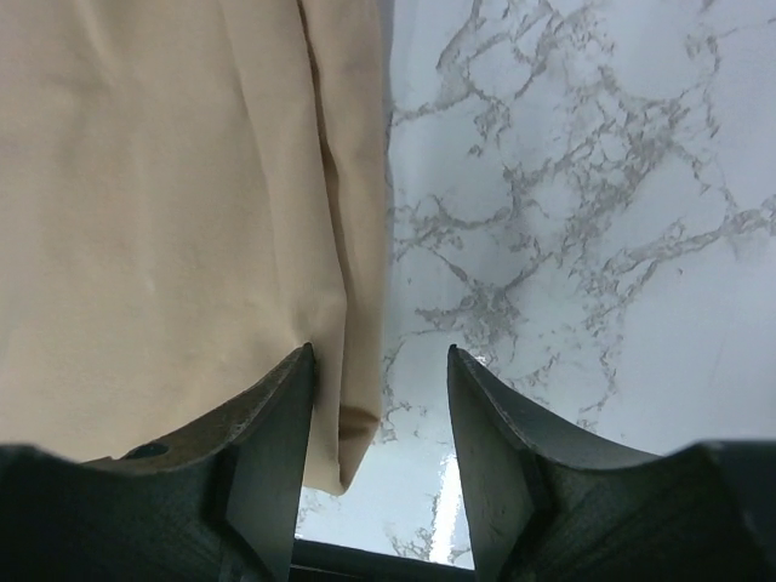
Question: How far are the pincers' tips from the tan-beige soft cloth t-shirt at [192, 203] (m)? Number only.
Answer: 0.077

